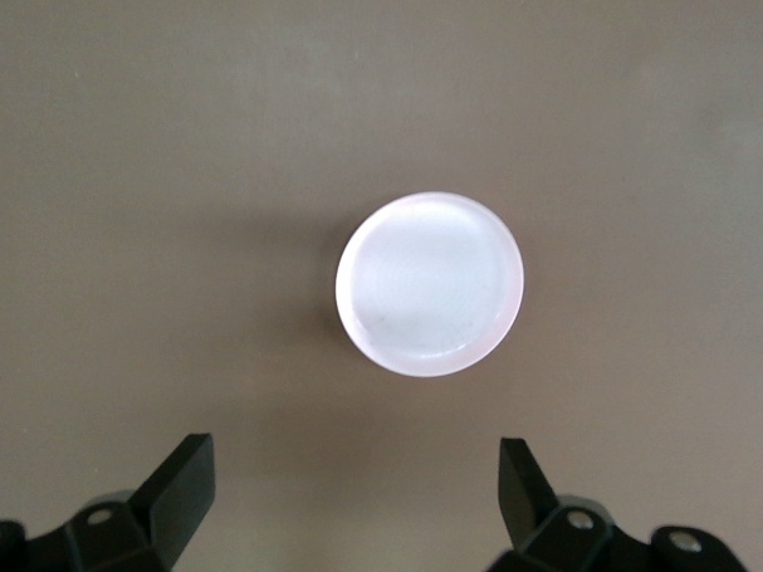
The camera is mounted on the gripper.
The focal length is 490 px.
Determine if the plate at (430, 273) is positioned left of the end effector.
No
